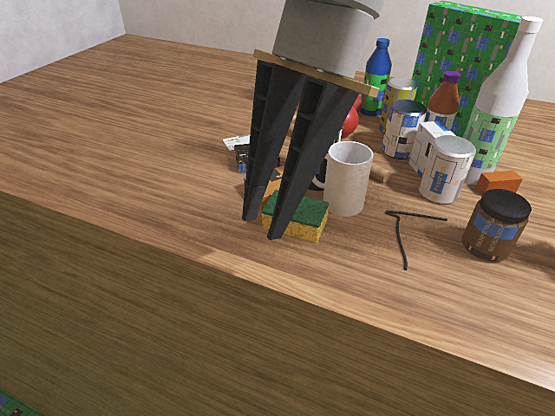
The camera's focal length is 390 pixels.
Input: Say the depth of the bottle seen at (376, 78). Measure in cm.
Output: About 94.6 cm
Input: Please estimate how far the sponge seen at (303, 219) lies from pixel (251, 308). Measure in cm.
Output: About 31.5 cm
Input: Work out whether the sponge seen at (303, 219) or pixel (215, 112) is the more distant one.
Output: Pixel (215, 112)
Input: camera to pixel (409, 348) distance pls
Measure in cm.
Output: About 27.8 cm
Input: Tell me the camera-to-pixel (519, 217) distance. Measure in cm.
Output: About 56.0 cm
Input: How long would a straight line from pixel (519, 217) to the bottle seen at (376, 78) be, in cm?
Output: About 51.9 cm
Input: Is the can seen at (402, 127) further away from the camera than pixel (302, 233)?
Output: Yes
